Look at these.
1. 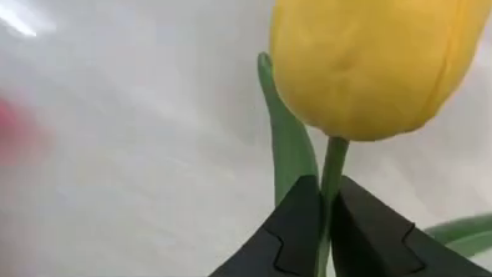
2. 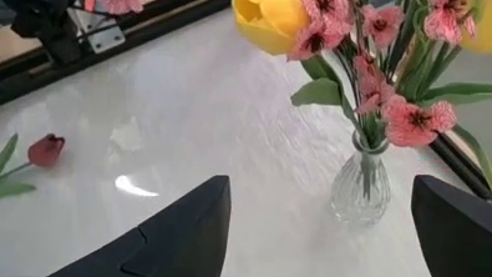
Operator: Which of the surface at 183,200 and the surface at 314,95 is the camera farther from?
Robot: surface at 314,95
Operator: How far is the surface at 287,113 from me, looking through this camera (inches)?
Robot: 23
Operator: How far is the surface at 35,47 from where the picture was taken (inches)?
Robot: 28
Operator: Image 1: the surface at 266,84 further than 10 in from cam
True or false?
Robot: False.
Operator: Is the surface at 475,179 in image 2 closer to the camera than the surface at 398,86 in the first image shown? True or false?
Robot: False.
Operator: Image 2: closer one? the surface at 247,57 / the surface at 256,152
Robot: surface at 256,152
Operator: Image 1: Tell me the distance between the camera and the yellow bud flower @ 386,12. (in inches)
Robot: 3
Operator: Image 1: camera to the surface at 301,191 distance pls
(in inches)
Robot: 4
